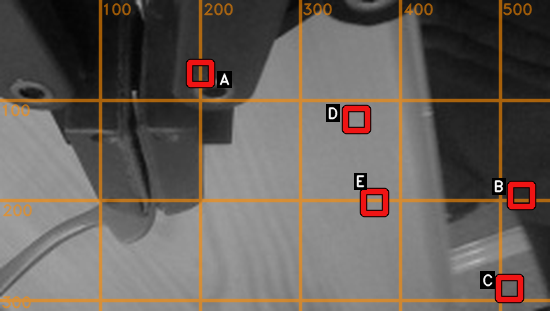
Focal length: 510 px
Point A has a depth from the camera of 7.0 centimetres.
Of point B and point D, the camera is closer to point D.
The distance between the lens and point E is 28.6 centimetres.
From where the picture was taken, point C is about 160.5 centimetres away.
